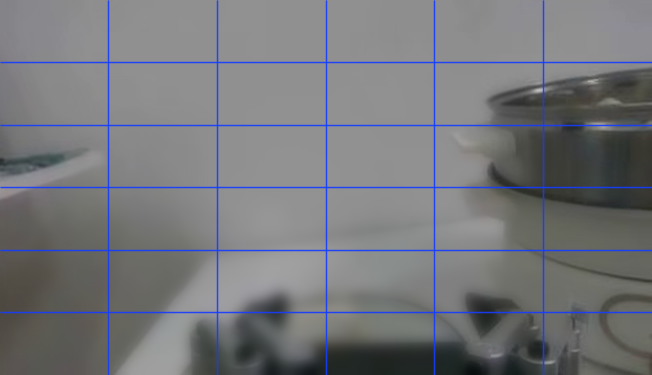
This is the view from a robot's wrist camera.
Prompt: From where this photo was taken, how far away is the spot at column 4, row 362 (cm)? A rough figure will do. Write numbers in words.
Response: Eighty-seven centimetres

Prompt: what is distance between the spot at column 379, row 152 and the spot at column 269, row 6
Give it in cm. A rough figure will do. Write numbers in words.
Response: Twenty-eight centimetres

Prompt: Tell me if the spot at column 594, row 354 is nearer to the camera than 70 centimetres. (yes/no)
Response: Yes

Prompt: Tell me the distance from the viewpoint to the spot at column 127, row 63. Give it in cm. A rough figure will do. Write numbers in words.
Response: Seventy-two centimetres

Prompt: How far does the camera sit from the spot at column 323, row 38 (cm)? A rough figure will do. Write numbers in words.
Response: Sixty-eight centimetres

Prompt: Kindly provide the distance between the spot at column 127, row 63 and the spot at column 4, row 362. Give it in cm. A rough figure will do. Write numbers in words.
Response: Sixty-three centimetres

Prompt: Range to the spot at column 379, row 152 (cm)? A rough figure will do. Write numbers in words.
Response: Seventy-two centimetres

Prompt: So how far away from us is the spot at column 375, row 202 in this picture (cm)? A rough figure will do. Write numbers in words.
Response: Seventy-four centimetres

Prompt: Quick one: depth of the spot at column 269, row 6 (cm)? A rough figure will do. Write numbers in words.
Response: Sixty-seven centimetres

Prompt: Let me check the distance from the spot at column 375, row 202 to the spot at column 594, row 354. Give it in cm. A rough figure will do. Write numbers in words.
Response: Forty-four centimetres

